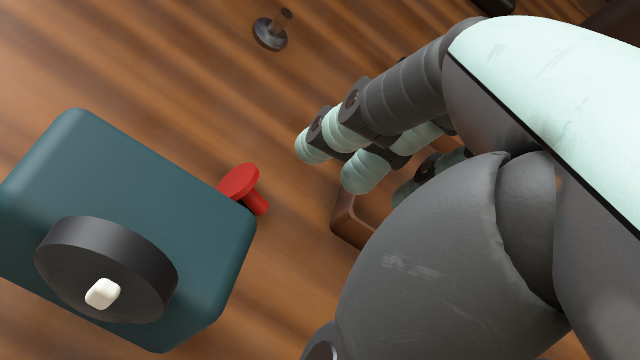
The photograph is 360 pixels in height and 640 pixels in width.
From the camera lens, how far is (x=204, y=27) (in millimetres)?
389

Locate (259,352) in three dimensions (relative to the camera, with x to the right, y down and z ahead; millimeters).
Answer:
(-32, 91, 302)

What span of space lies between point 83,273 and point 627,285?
151 mm

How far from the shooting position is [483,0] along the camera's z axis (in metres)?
0.63

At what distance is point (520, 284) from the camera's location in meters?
0.07

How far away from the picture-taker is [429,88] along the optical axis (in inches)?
5.25

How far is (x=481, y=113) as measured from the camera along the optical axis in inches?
3.73

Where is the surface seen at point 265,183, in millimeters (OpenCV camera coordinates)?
(-34, 2, 357)

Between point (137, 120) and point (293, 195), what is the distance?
0.10 m

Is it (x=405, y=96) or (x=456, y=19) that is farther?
(x=456, y=19)

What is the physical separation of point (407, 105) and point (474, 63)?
0.04m

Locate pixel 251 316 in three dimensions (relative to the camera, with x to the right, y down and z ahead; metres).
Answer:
(-0.037, 0.073, 0.309)

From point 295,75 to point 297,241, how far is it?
0.13 meters

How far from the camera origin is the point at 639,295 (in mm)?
56

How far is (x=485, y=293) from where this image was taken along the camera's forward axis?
7.5 centimetres

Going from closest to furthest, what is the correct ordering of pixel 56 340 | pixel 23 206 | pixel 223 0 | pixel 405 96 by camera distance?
pixel 405 96
pixel 23 206
pixel 56 340
pixel 223 0

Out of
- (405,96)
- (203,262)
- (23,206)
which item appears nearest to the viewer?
(405,96)

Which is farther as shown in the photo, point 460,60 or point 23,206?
point 23,206

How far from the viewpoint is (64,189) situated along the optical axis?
0.19 m

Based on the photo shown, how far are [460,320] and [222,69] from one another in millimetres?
328

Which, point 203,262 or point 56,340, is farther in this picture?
point 56,340

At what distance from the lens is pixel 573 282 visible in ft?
0.21
